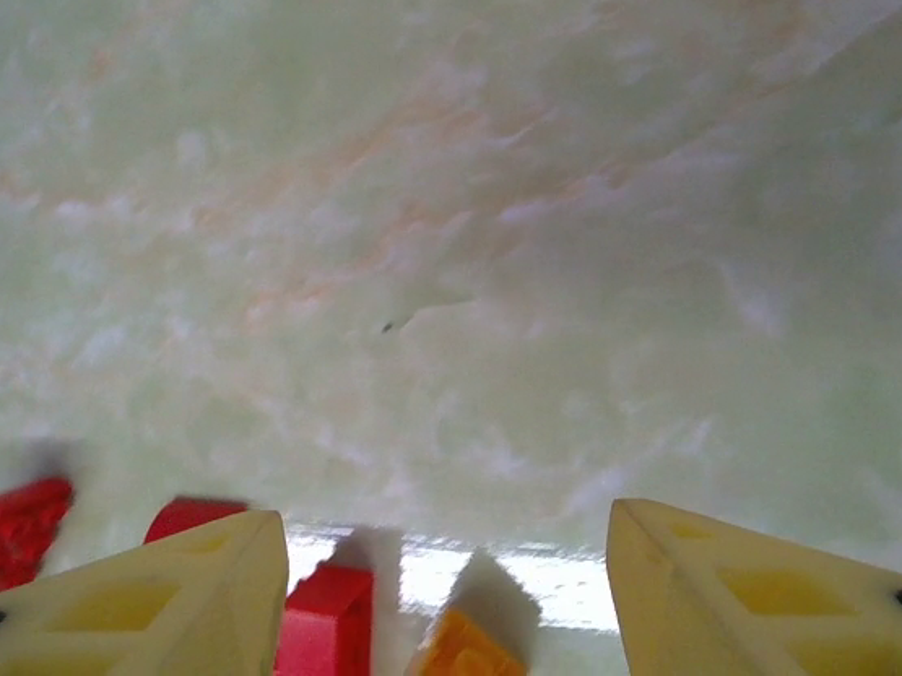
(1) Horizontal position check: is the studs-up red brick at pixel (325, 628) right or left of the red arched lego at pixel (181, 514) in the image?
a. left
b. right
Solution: b.
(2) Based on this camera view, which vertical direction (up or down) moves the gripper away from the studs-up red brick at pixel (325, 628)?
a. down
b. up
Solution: b.
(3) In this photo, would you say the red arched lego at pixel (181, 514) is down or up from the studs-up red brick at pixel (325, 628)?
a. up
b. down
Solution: a.
